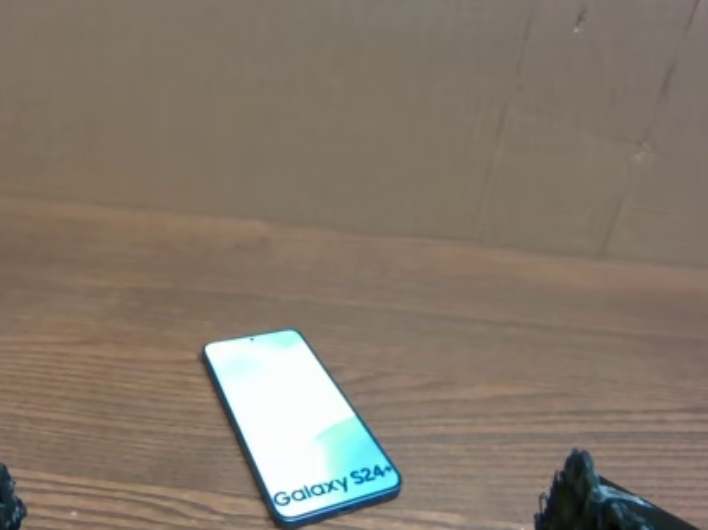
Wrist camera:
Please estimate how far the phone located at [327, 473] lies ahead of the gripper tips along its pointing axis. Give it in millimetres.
163 mm
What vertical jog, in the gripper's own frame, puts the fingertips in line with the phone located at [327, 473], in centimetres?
down by 15.1 cm
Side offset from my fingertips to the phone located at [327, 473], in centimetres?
right by 2.0 cm
